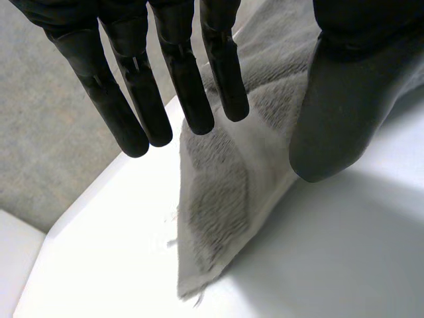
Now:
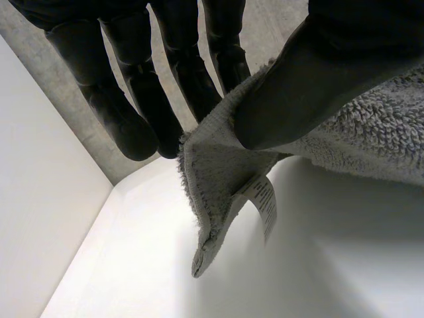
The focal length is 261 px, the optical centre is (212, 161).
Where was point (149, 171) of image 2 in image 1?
[77, 207]
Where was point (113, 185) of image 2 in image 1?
[46, 232]
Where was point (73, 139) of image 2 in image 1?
out of view
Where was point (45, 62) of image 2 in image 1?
out of view
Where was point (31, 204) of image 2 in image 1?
out of view
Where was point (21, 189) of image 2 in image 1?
out of view
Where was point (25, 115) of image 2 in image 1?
out of view
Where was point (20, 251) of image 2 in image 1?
out of view
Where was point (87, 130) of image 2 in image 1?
out of view
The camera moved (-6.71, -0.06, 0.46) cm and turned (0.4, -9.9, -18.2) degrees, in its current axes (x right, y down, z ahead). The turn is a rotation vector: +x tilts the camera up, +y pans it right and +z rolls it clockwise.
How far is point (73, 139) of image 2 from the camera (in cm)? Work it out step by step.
Match in image 1: out of view, so can't triangulate
Depth ≈ 61.8 cm
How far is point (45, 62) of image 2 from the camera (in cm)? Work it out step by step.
Match in image 1: out of view, so can't triangulate
Depth ≈ 59.5 cm
